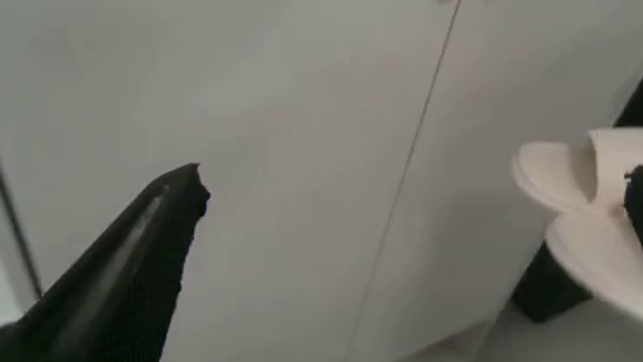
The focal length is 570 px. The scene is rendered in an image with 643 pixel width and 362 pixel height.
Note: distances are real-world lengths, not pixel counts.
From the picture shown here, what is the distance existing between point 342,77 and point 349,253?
0.132 metres

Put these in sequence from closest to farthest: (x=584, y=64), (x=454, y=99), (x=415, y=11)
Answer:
1. (x=415, y=11)
2. (x=454, y=99)
3. (x=584, y=64)

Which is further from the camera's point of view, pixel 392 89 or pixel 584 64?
pixel 584 64

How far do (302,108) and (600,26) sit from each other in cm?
24.0

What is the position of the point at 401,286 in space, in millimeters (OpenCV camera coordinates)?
(61, 82, 430)

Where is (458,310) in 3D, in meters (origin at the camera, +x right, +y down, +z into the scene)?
(0.132, 0.126, 0.533)

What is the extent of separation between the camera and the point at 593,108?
44.3 cm

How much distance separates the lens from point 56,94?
208 millimetres

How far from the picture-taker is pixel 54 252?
245 mm

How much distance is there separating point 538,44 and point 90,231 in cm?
27.9

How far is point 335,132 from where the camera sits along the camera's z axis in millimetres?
295

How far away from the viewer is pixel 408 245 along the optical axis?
0.399 meters

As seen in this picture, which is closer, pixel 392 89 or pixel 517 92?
pixel 392 89

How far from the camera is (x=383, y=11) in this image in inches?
10.51

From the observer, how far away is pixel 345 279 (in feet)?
1.253

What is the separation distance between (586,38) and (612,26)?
26mm

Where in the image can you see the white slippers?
(581, 215)

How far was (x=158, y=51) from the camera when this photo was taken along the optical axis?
21.9 cm
